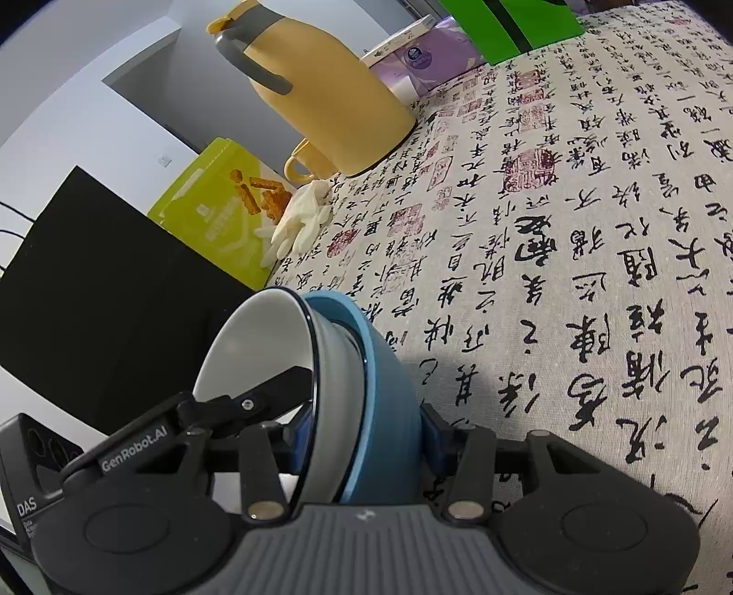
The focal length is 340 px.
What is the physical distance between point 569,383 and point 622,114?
0.224 m

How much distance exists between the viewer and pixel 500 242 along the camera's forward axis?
0.200 meters

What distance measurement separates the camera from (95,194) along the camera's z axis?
0.295 meters

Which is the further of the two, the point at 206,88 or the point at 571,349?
the point at 206,88

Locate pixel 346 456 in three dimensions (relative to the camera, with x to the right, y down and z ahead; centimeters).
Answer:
(-0.6, 3.6, 9.3)

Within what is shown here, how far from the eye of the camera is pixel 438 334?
0.198 metres

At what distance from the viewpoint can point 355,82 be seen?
0.356 meters

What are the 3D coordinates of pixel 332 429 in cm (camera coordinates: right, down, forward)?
(-1.0, 2.8, 9.3)

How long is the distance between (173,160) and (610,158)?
282.7 centimetres

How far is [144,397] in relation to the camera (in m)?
0.328

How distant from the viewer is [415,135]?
0.399 metres

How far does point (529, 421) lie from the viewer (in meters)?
0.133

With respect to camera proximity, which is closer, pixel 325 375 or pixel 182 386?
pixel 325 375

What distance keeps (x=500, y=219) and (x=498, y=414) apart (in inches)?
5.33

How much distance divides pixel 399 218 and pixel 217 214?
277mm

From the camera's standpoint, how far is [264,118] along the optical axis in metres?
2.884

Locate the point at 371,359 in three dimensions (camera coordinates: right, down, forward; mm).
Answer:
(1, 9, 102)

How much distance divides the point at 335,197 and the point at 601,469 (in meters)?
0.473

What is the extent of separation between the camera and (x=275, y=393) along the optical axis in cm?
14.5

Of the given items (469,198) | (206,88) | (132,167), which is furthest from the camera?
(206,88)

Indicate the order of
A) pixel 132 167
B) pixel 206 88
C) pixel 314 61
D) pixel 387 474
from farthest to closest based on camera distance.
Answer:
pixel 206 88
pixel 132 167
pixel 314 61
pixel 387 474

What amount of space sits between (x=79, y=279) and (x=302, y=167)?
45.7 cm

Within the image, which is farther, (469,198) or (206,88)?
(206,88)
